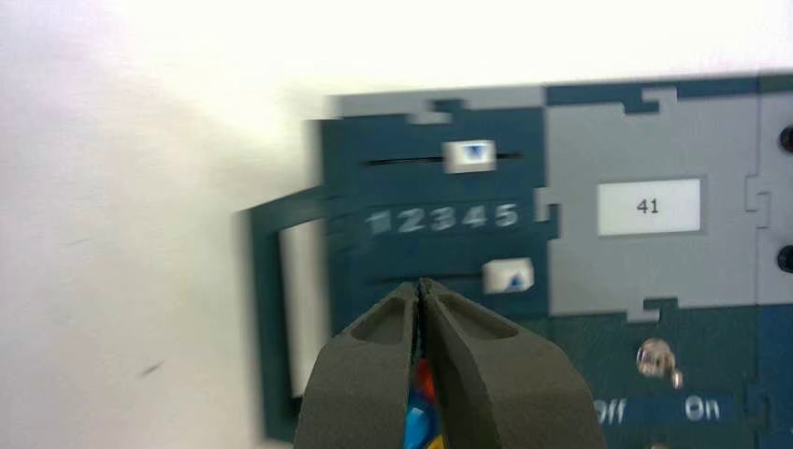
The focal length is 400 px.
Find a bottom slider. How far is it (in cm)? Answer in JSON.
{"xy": [510, 275], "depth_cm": 19.0}
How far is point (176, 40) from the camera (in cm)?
27.0
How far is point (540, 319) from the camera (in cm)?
19.4
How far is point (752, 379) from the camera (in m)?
0.194
